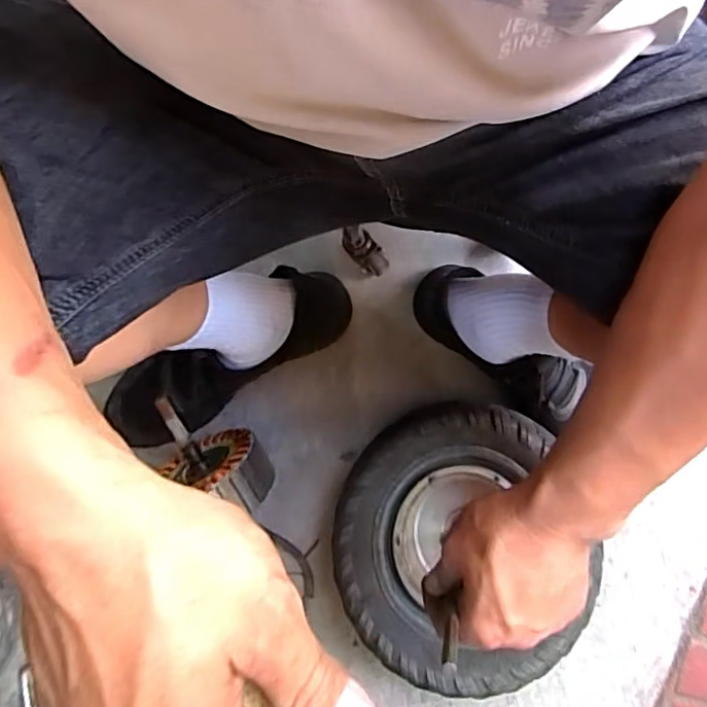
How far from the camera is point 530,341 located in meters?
0.489

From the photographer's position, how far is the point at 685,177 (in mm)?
295

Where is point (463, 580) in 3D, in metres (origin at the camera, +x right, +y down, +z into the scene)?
(0.074, 0.142, 0.386)

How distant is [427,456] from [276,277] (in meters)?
0.234

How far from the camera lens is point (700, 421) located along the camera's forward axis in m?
0.269

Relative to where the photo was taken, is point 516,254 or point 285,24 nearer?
point 285,24

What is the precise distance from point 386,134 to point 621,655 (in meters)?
0.580

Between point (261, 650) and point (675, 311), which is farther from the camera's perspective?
point (675, 311)

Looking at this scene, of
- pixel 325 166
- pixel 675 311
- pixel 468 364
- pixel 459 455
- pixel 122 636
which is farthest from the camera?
pixel 468 364

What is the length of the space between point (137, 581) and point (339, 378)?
0.480 meters

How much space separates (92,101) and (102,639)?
0.254 m

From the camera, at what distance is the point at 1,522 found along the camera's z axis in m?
0.213

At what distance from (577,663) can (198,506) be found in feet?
1.781

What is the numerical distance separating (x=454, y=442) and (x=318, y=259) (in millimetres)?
283

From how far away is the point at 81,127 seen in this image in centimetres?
31.5

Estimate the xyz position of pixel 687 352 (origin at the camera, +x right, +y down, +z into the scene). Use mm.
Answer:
(156, -1, 251)

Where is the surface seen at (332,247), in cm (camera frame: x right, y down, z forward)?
(-2.2, -13.5, 71.1)

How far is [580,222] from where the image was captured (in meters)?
0.341

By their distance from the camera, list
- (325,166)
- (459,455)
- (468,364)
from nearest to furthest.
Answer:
(325,166), (459,455), (468,364)

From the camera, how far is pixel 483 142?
1.088ft

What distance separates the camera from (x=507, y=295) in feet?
1.681

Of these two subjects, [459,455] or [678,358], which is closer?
[678,358]

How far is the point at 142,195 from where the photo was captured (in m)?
0.339
